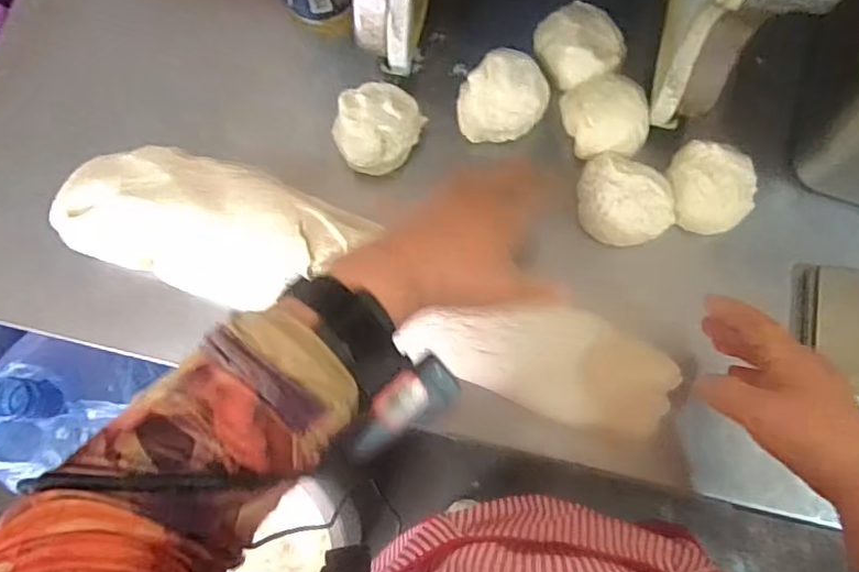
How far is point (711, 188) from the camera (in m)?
0.490
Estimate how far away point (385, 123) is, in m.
0.500
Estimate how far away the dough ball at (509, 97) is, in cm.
52.1
